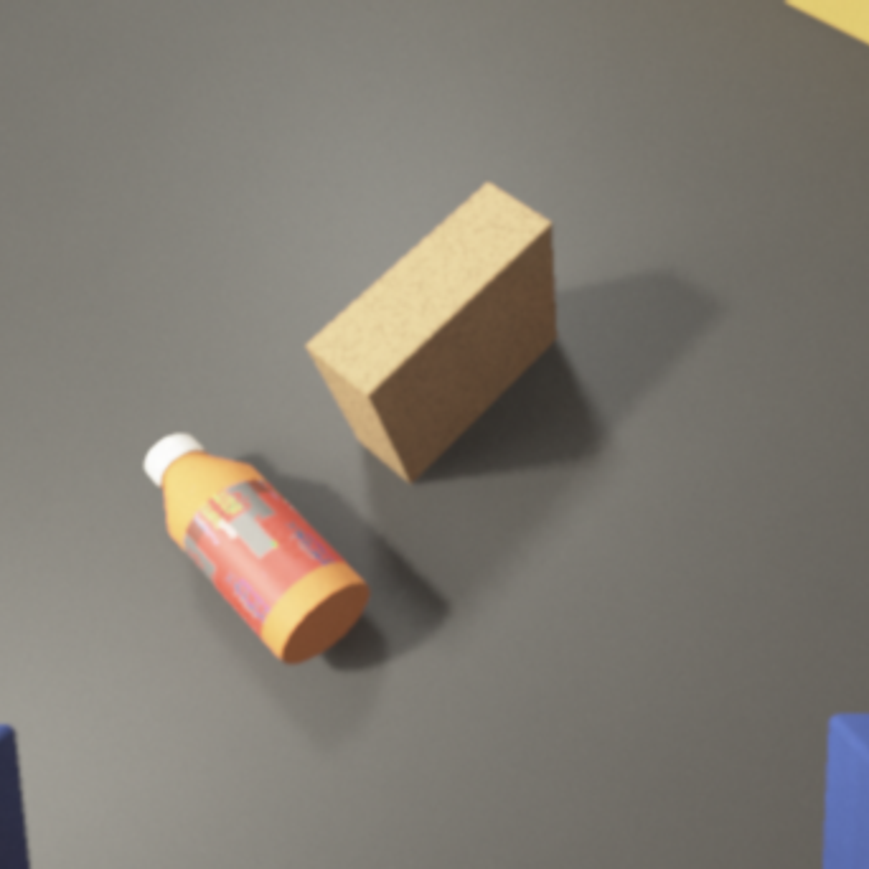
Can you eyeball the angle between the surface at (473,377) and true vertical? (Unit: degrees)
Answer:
0
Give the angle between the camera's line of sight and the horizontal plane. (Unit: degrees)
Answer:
61
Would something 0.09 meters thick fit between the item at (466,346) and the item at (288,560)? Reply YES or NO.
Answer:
NO
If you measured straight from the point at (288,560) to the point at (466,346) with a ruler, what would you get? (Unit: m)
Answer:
0.14
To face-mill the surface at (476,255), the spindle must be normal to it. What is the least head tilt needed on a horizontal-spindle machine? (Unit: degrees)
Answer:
90
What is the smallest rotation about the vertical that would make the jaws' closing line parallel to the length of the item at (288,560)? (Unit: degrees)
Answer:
45
